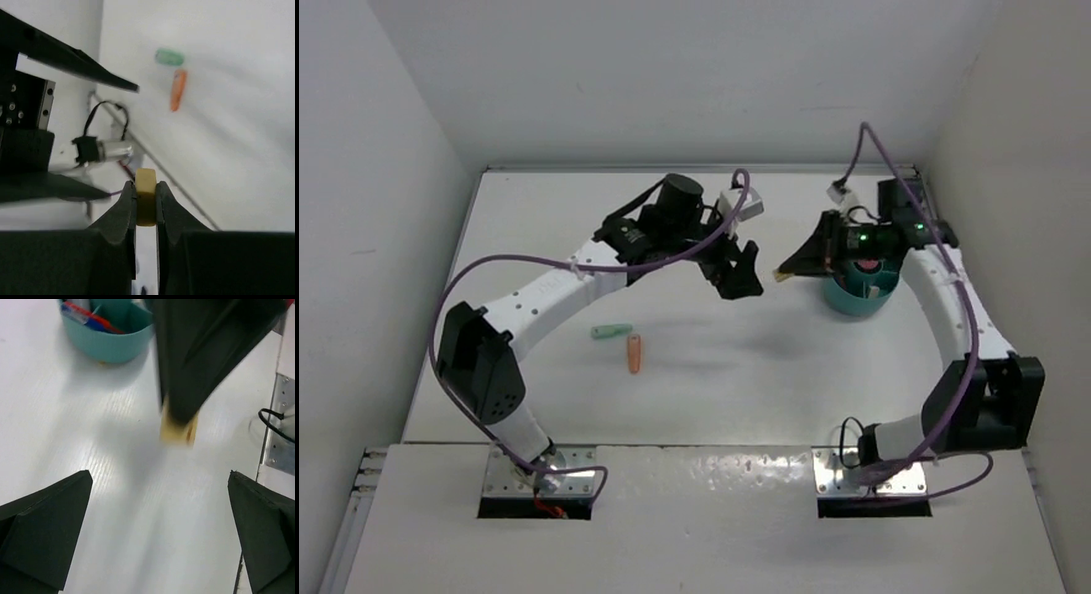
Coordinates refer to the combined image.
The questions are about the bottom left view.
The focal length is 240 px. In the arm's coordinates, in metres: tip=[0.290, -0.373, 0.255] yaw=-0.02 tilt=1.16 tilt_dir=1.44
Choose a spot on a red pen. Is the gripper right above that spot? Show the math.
Red pen: at (86, 312)
Spot straight below the gripper: (128, 499)
Error right in the picture ≈ -0.068 m
Error up in the picture ≈ 0.220 m
Picture right, in the arm's axes = (cos(yaw), sin(yaw)) = (cos(-0.02), sin(-0.02)) = (1.000, -0.020)
Picture up, in the arm's axes = (-sin(yaw), cos(yaw)) = (0.020, 1.000)
Move = error right × picture right + error up × picture up = -0.068 × (1.000, -0.020) + 0.220 × (0.020, 1.000) = (-0.064, 0.221) m
New position = tip + move = (0.290, -0.373) + (-0.064, 0.221) = (0.226, -0.152) m
Distance to move = √((-0.064)² + 0.221²) = 0.230 m
Lined up (within 0.02 m)? 0.230 ≥ 0.02, so no
